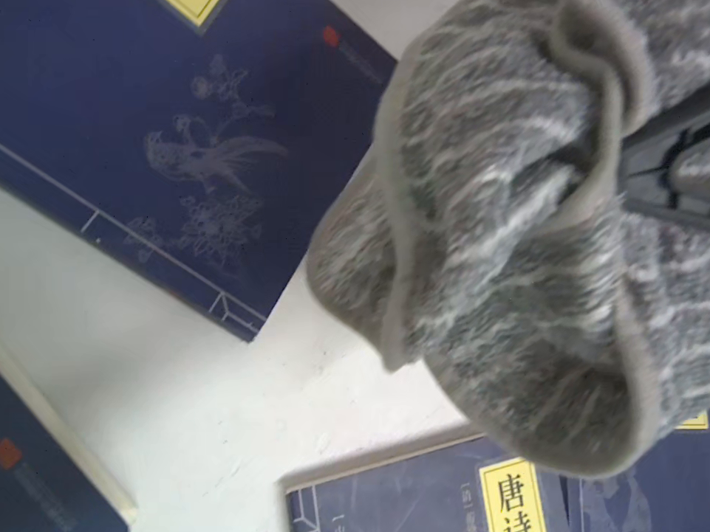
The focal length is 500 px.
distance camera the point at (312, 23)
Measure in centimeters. 22.5 cm
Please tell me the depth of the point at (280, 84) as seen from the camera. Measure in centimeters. 21.4 cm
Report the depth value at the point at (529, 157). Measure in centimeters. 10.9 cm
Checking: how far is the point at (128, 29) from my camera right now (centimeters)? 19.7 cm
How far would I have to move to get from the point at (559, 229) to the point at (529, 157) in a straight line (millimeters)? 17 mm
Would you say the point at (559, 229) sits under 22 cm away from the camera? Yep
